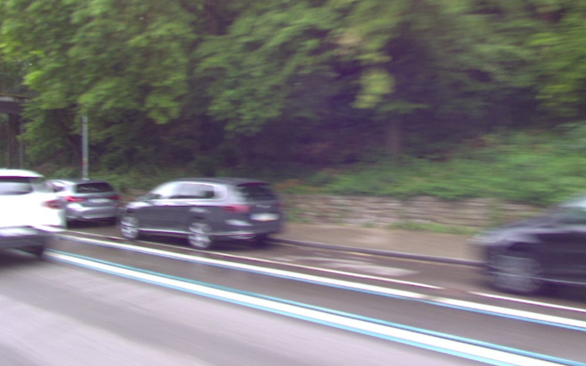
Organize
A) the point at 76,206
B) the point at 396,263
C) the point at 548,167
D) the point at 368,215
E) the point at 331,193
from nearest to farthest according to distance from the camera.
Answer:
the point at 76,206, the point at 396,263, the point at 548,167, the point at 368,215, the point at 331,193

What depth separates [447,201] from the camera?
14.0m

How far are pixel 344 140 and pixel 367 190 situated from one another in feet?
20.8

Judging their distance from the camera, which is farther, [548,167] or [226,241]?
[548,167]

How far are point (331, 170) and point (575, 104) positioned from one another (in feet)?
26.3

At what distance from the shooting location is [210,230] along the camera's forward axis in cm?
1209

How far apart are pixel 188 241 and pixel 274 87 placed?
529cm

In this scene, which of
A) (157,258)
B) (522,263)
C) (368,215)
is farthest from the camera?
(368,215)

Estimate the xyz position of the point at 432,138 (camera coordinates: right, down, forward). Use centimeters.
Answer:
(465, -143, 1897)

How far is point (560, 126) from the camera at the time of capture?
16.5 m

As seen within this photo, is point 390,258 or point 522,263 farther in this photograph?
point 390,258

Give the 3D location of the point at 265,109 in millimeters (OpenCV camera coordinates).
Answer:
(-752, -2008, 16407)

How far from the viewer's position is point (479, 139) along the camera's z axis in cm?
1759

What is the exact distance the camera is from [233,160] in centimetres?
2271

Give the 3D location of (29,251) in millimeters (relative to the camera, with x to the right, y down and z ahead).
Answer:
(-3843, 975, 9044)

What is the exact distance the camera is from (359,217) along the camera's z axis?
623 inches

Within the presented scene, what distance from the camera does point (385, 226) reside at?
15273 mm

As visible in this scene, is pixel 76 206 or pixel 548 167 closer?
pixel 76 206

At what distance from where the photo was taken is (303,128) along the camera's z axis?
2338 centimetres

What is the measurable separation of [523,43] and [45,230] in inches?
508

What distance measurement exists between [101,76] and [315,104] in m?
6.31

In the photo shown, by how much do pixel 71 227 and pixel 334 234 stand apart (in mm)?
7011

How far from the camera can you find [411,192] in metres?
14.6
